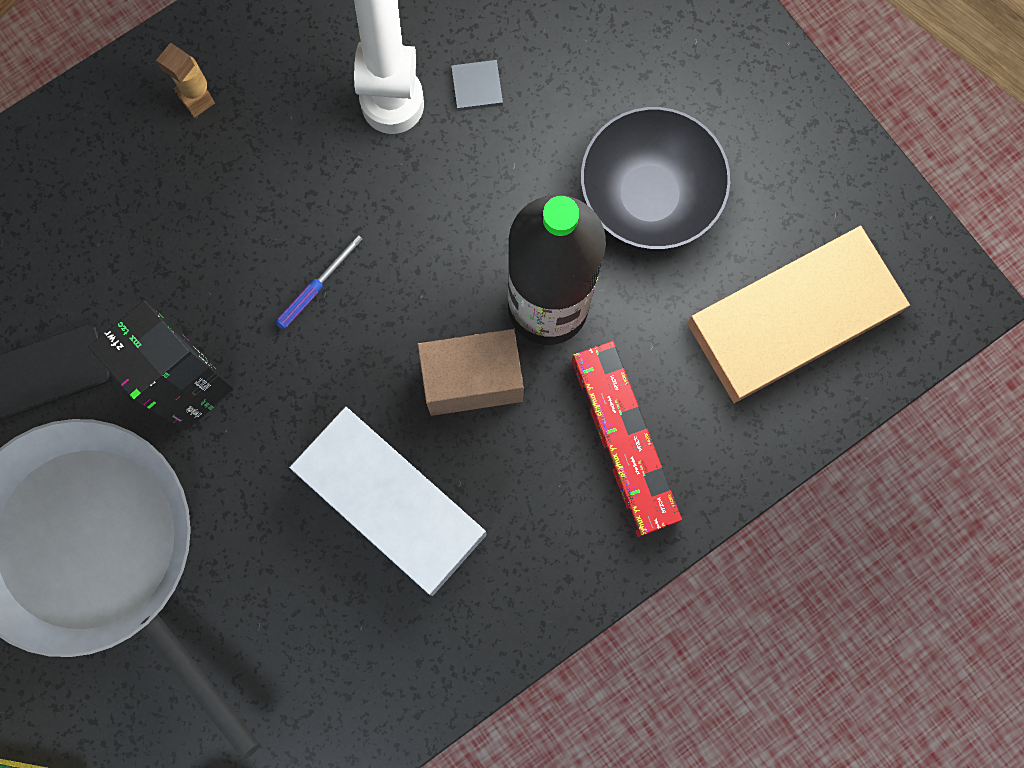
**Give the depth of the cube near 175,62 relative to the camera.**
Estimated at 1.29 meters.

**Give the depth of the spot at 992,619 relative to the camera.**
Estimated at 1.97 meters.

**Give the depth of the box near 471,372 relative to the camera.**
Estimated at 1.24 meters.

**Give the depth of the tile near 477,85 relative to the camera.**
Estimated at 1.38 meters.

**Give the depth of the bottle near 553,267 relative to the camera.**
Estimated at 1.08 meters.

**Give the depth of the spot at 436,477 relative to the camera.**
Estimated at 1.31 meters.

**Which one's further back, the spot at 917,416 or the spot at 177,663?**
The spot at 917,416 is more distant.

